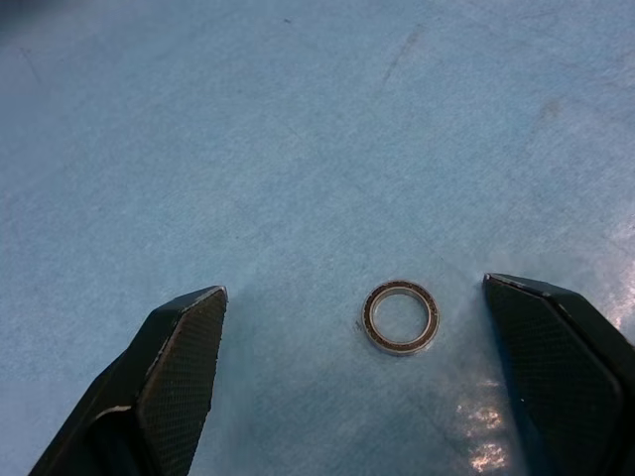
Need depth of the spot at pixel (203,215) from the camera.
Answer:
Looks like 13.4 cm.
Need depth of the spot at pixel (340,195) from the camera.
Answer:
Looks like 12.7 cm.
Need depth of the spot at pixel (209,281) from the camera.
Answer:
Looks like 12.1 cm.
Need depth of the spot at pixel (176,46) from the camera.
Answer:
Looks like 18.4 cm.
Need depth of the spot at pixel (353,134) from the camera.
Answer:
Looks like 13.8 cm.
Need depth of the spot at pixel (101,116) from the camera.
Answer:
Looks like 17.0 cm.
